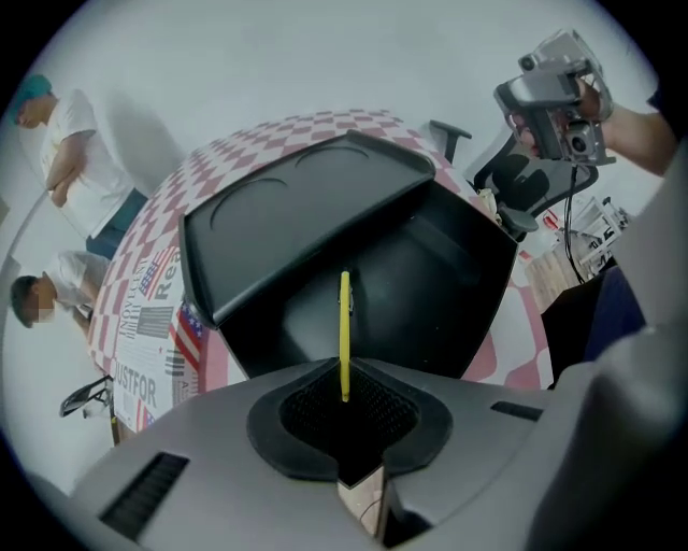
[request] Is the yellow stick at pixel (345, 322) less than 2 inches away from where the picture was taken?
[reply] No
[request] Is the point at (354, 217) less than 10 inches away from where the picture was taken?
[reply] Yes
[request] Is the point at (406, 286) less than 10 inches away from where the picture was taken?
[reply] Yes
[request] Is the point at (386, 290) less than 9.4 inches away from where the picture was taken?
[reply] Yes
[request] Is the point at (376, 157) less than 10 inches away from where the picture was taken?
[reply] Yes
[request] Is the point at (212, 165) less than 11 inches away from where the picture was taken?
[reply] No
